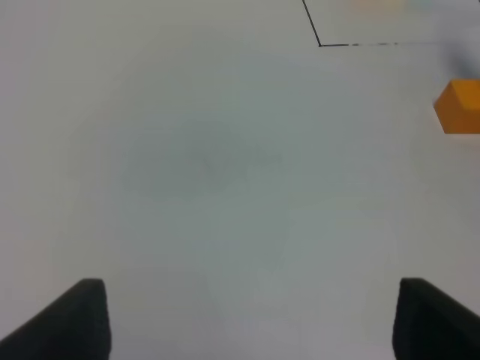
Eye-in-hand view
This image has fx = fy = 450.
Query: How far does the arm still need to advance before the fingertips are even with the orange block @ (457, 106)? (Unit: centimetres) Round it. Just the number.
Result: 32
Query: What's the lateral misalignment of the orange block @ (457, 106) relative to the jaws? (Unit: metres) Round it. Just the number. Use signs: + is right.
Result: 0.20
